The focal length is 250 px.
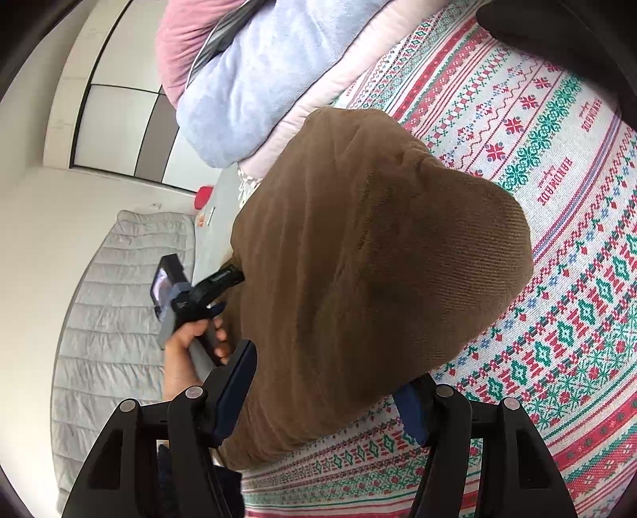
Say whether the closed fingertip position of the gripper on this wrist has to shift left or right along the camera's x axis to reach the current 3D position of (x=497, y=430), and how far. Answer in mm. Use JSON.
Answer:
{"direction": "right", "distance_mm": 57}

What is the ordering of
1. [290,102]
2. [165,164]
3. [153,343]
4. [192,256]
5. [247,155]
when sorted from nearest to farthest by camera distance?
[290,102] → [247,155] → [153,343] → [192,256] → [165,164]

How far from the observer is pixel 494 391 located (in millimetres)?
101

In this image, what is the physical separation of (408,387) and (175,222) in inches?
63.91

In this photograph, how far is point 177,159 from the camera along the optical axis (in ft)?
5.494

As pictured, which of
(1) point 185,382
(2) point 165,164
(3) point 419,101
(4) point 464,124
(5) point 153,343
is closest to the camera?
(4) point 464,124

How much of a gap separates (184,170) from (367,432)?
2280 millimetres

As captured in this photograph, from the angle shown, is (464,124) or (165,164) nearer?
(464,124)

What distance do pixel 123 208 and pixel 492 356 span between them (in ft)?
6.863

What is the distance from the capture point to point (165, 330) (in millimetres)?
269

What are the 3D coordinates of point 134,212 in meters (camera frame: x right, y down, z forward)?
(-1.254, -0.441, 1.271)

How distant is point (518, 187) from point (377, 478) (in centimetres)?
22.6

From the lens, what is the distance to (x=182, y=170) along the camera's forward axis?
1.762 meters

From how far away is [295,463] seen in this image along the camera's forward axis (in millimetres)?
221

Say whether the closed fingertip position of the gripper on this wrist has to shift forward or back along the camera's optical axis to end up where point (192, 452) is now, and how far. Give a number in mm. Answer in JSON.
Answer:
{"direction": "back", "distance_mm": 83}

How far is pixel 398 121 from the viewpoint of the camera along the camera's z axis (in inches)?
7.85

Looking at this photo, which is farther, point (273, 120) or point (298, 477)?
point (273, 120)

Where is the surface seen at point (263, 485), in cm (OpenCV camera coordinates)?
(-8.3, 30.8, 26.0)

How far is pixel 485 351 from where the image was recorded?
4.45 inches

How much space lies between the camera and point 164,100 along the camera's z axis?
1.249 metres

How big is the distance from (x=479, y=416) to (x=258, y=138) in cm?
45.9

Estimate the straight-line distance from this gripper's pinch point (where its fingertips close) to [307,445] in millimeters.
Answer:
163

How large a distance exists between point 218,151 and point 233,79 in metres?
0.146

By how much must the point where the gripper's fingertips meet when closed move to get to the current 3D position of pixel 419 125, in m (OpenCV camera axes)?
(0.090, -0.174, 0.049)

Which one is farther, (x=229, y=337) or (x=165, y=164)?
(x=165, y=164)

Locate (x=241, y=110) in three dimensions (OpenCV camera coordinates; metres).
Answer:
(-0.128, -0.278, 0.322)

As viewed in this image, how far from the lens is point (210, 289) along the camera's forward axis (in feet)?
0.999
